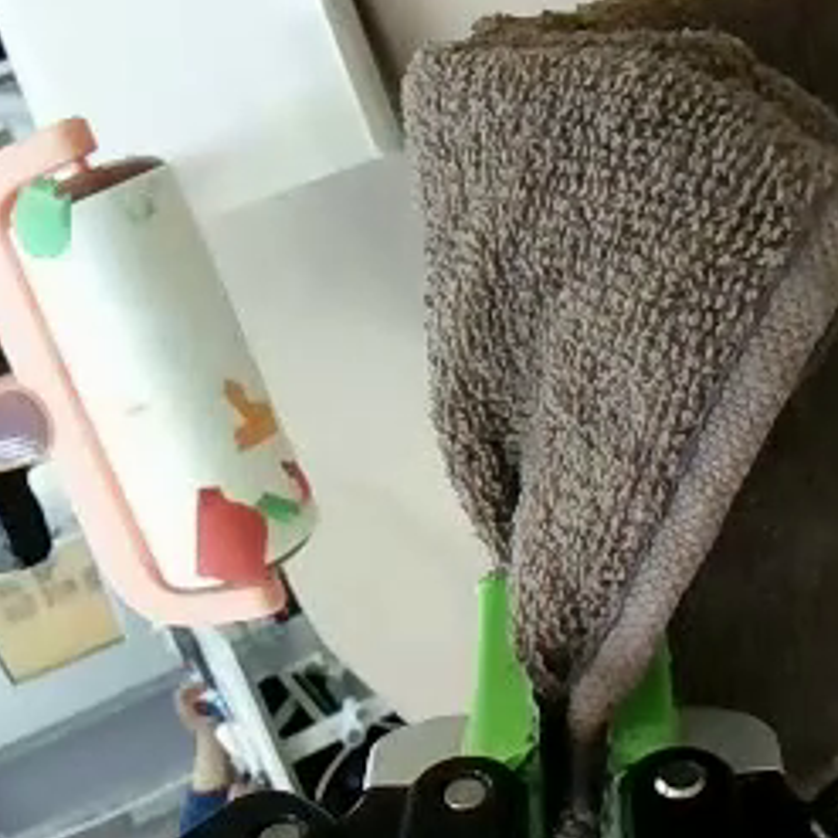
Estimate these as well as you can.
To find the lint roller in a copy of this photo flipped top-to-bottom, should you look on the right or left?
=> left
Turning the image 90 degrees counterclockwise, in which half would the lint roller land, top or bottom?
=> bottom
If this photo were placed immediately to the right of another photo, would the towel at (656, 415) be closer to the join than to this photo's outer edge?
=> no
